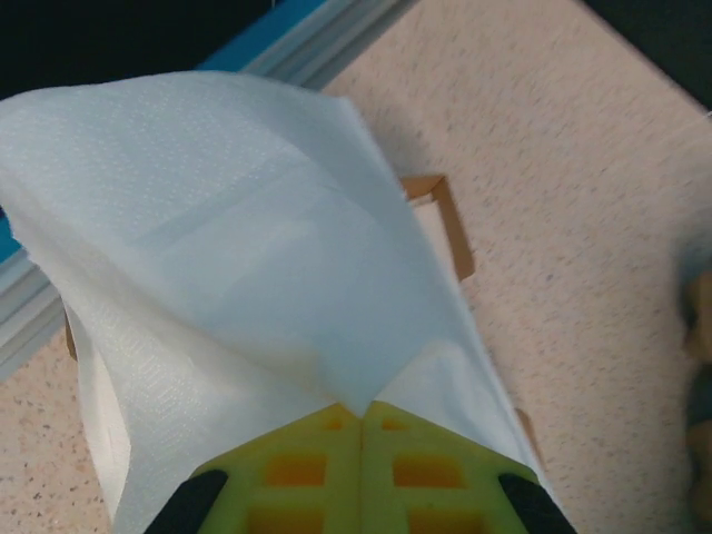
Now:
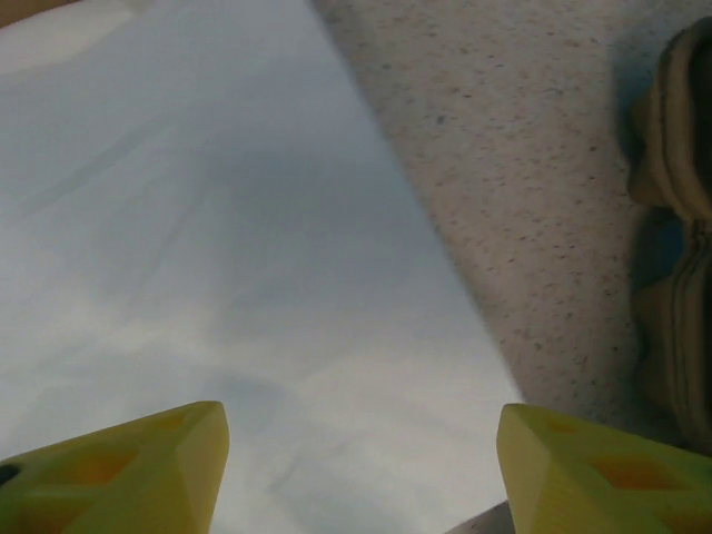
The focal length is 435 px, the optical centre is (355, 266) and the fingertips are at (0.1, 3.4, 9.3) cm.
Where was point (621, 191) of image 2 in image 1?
[678, 346]
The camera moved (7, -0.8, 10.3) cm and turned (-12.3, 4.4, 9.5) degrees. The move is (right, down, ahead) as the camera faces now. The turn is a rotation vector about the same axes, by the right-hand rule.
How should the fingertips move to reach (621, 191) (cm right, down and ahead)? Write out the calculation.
Same point in image 1: (678, 346)
Lens distortion: small, but the parallax is too slight for a reliable depth
Estimated depth ≈ 25.0 cm
Right of the camera ≈ 15.5 cm
Down from the camera ≈ -4.3 cm
From the fingertips = (right, down, depth) - fingertips = (15.5, -4.3, 25.0) - (0.1, 3.4, 9.3) = (15.4, -7.7, 15.7) cm
Is that point where the fingertips would close? no
